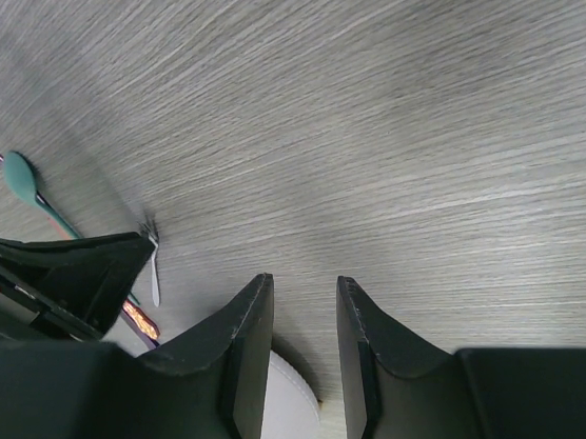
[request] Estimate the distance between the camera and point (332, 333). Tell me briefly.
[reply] The camera is separated from point (332, 333) by 29.2 centimetres.
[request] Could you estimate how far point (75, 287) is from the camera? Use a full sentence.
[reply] From where the picture was taken, point (75, 287) is about 27.3 centimetres away.
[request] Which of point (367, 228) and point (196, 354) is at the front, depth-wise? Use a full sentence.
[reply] Of point (367, 228) and point (196, 354), the shallower in depth is point (196, 354).
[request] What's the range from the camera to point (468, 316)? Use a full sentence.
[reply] The distance between the camera and point (468, 316) comes out to 22.5 centimetres.
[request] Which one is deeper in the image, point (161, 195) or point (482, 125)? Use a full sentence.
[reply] When point (482, 125) and point (161, 195) are compared by camera distance, the farther is point (161, 195).
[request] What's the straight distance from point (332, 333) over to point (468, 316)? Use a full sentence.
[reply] Measured point to point, point (332, 333) and point (468, 316) are 10.1 centimetres apart.
